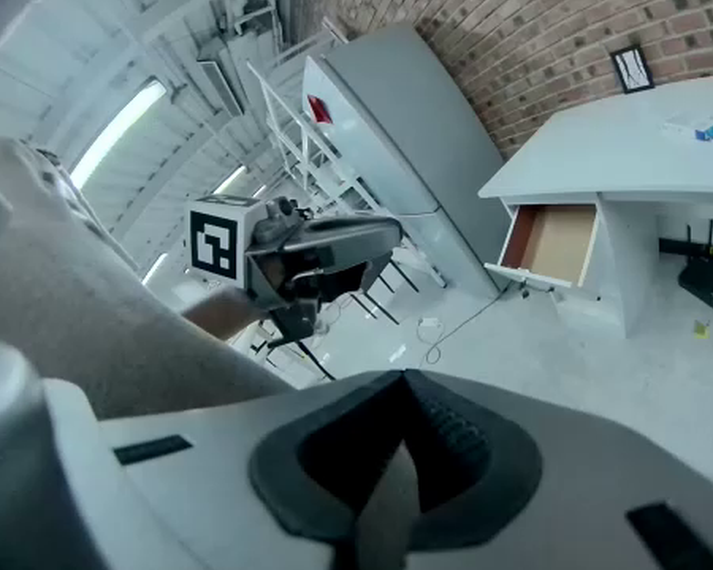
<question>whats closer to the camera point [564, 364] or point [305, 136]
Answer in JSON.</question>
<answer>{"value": "point [564, 364]"}</answer>
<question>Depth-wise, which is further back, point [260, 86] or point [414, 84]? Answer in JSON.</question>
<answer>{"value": "point [260, 86]"}</answer>
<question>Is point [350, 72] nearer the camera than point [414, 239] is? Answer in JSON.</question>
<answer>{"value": true}</answer>
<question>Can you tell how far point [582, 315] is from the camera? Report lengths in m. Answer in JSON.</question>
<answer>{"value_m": 0.758}</answer>
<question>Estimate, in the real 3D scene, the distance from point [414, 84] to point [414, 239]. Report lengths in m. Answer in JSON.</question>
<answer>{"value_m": 0.940}</answer>
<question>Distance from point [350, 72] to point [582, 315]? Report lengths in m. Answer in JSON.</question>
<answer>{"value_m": 1.455}</answer>
